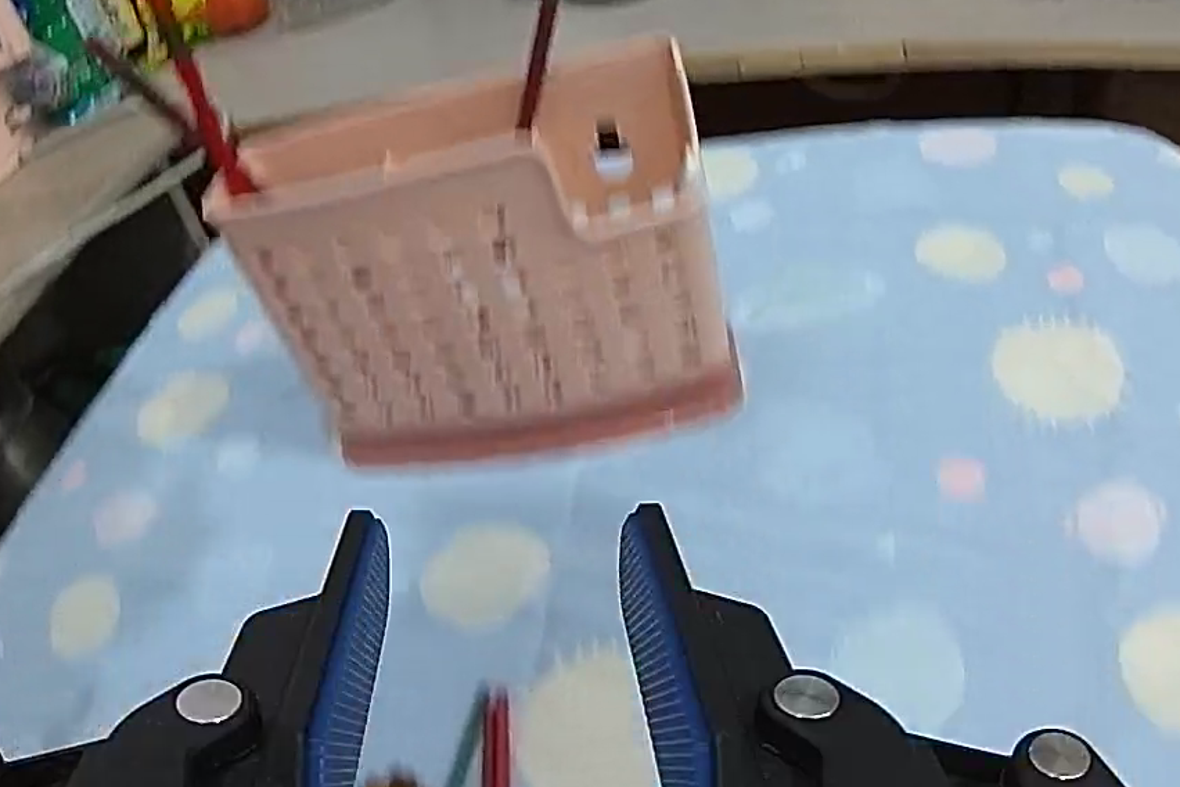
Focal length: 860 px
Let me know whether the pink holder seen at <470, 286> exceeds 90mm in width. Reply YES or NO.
YES
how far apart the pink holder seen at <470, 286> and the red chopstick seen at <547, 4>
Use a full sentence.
Taking depth into account, the pink holder seen at <470, 286> and the red chopstick seen at <547, 4> are 112mm apart.
